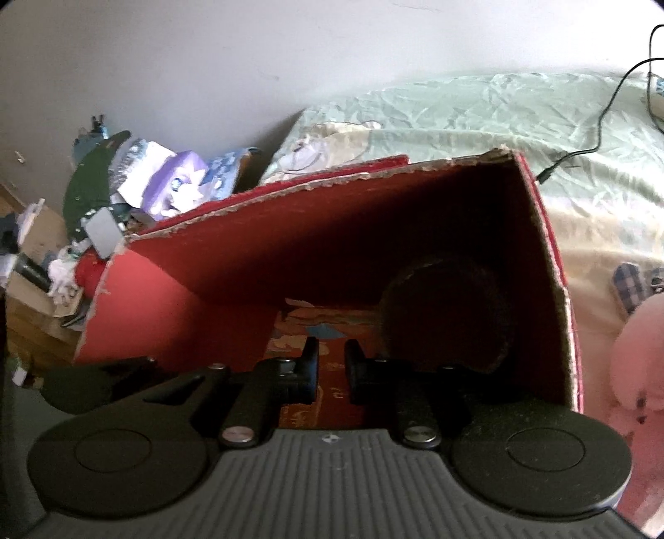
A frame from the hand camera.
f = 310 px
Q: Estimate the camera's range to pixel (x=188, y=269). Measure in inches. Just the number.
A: 9.9
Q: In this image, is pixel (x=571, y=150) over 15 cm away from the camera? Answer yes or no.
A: Yes
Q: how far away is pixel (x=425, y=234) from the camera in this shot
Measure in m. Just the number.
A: 0.164
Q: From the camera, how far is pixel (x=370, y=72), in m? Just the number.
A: 0.438
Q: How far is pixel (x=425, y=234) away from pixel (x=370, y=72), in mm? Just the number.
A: 412
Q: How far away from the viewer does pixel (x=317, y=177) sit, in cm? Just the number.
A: 14.9
